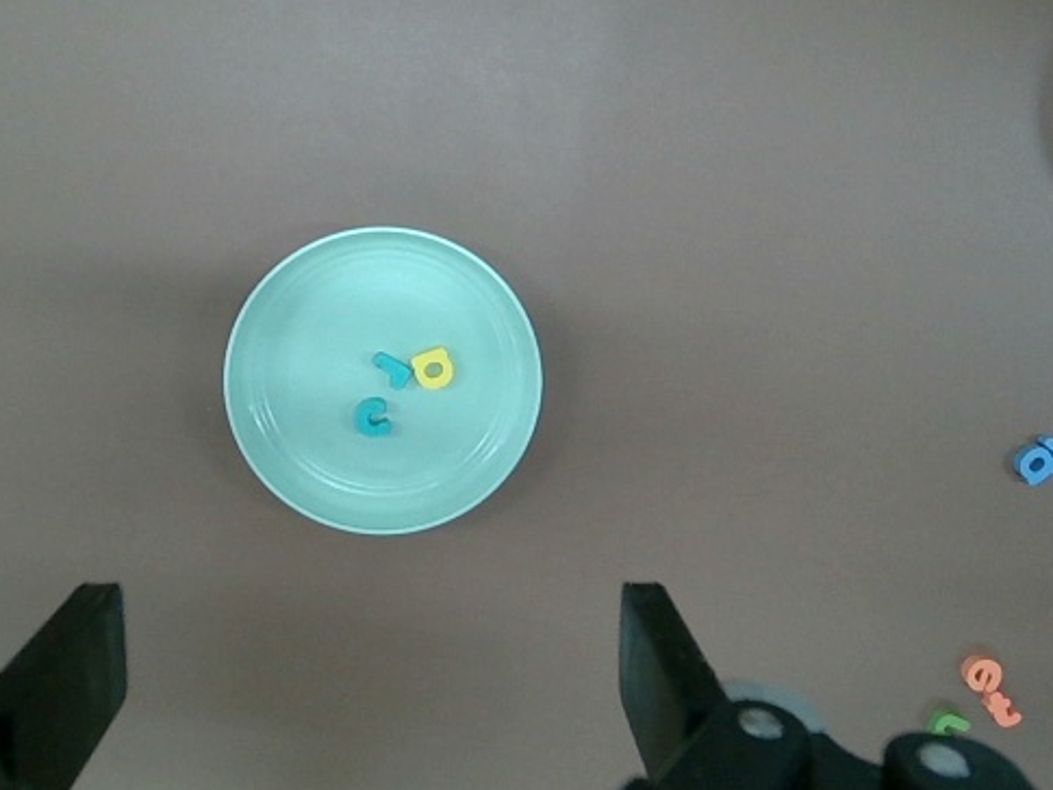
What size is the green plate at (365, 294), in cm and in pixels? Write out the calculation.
True span ≈ 19.7 cm
Edge pixels: (224, 380), (541, 380)
Apparent span = 541 − 224 = 317 px
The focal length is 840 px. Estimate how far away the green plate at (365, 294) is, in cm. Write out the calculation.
Depth = focal length × true span ÷ apparent span = 840 × 19.7 ÷ 317 = 52.2 cm
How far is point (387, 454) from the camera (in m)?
0.549
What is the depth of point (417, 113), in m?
0.525
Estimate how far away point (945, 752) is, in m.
0.096
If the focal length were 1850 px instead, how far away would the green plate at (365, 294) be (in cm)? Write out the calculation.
Depth = focal length × true span ÷ apparent span = 1850 × 19.7 ÷ 317 = 115.0 cm
